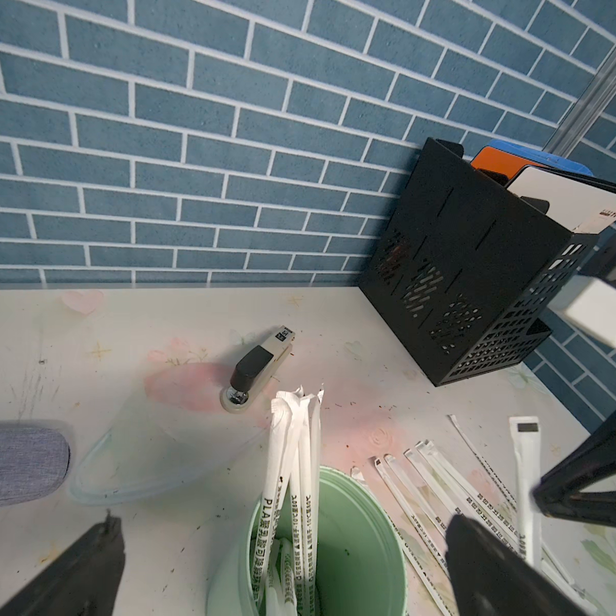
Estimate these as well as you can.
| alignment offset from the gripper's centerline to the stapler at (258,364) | 3.0 centimetres to the left, then 13.9 centimetres down. |
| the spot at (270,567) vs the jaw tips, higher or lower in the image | Lower. |
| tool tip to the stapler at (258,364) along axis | 29.7 centimetres. |
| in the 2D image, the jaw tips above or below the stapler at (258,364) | Below. |
